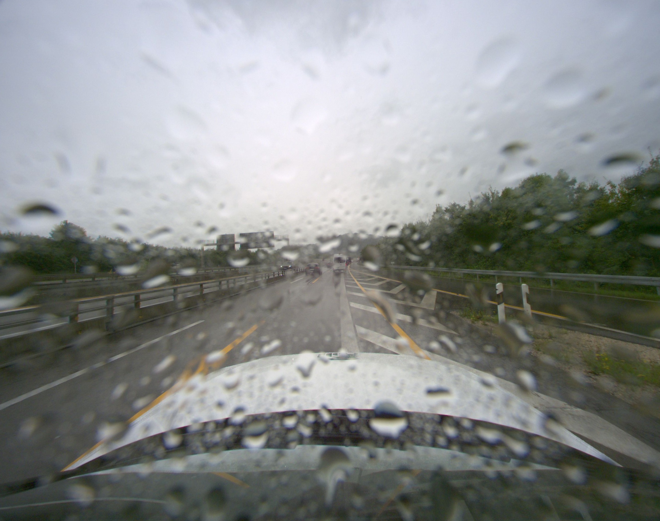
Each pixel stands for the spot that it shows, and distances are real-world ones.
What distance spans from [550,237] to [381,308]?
54.0ft

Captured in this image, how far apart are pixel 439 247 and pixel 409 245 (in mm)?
10745

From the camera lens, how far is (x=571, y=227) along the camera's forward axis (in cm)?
1852

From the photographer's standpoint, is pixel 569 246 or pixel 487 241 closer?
pixel 569 246

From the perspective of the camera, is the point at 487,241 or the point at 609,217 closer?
the point at 609,217

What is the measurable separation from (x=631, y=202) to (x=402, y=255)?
3438cm

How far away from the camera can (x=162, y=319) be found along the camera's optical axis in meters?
7.30

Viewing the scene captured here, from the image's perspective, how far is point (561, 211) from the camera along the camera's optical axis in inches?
784

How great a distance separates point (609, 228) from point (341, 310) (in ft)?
53.2

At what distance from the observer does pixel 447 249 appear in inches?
1222

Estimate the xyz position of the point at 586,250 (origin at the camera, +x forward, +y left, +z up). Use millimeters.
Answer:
(14085, -14390, 463)

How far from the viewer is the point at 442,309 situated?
305 inches

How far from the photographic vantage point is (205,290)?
9.48m

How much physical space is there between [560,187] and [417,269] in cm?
1577

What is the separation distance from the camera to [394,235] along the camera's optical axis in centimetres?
4652

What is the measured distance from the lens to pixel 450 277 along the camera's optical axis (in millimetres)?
22866

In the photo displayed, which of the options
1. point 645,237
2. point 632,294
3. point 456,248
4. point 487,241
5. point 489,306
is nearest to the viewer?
point 489,306

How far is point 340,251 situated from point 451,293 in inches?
910

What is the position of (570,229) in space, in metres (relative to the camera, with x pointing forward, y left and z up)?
(16.88, -16.11, 2.03)

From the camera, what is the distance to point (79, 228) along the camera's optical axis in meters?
37.9

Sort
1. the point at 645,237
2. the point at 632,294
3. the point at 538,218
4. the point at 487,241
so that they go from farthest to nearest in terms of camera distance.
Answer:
the point at 487,241 → the point at 538,218 → the point at 645,237 → the point at 632,294

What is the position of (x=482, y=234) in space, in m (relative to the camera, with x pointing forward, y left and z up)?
(23.33, -14.01, 2.30)
